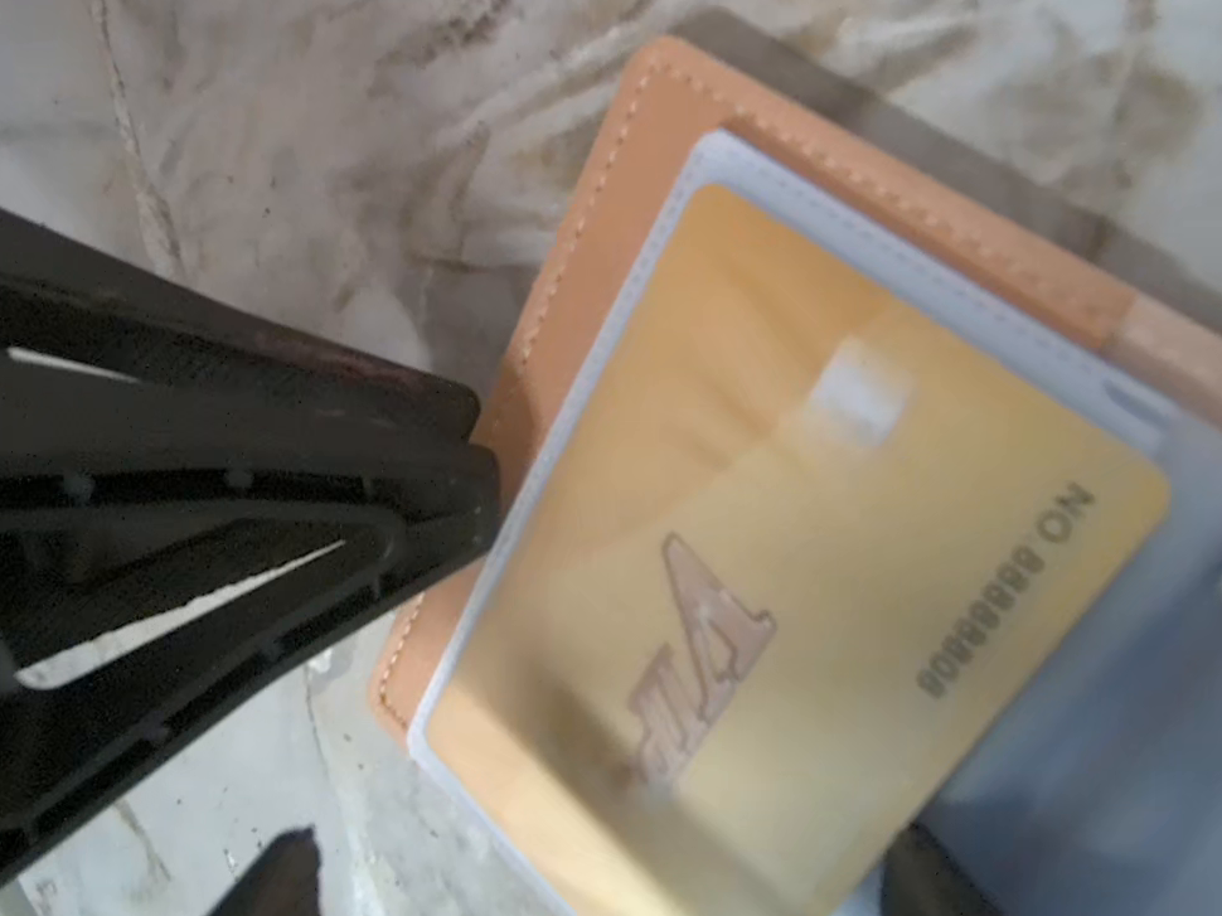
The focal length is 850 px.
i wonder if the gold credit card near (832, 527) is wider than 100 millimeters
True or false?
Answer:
false
